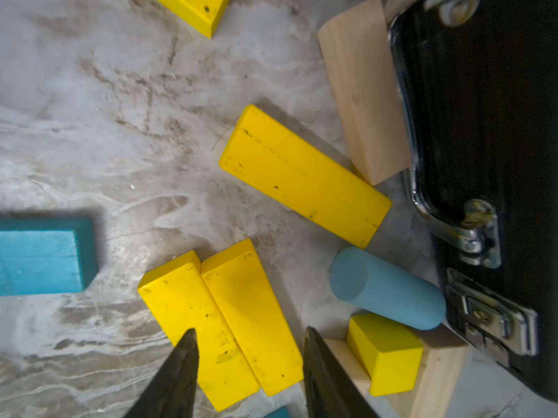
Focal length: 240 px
Based on this photo, does the end effector appear right of the yellow cube located at x=387, y=350?
(A) No (B) Yes
A
In the camera view, which horizontal direction from the black case located at x=494, y=73 is the gripper in?
(A) right (B) left
B
With the camera as the reference point, is the yellow cube located at x=387, y=350 closer or farther than the black case located at x=494, y=73?
(A) farther (B) closer
A
The black case located at x=494, y=73 is the goal: which vertical direction on screen gets the yellow cube located at x=387, y=350 there?
(A) up (B) down
A
